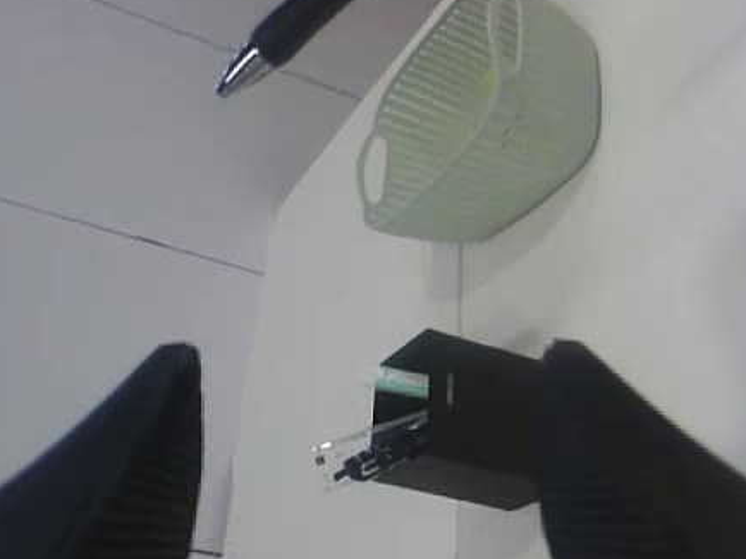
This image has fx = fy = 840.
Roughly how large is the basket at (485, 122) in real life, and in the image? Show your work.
True size ≈ 20.7 cm
Opposite edges: (395, 232), (569, 19)
Size in the image = √((569 - 395)² + (232 - 19)²) = 275 px
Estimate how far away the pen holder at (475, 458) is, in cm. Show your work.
True size ≈ 9.6 cm
Opposite edges: (445, 496), (478, 345)
Size in the image = √((478 - 445)² + (496 - 345)²) = 155 px
Depth = focal length · true size / size in the image = 840 · 9.6 / 155 = 52.0 cm
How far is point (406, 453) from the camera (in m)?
0.485
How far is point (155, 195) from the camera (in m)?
1.279
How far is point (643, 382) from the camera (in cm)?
47.2
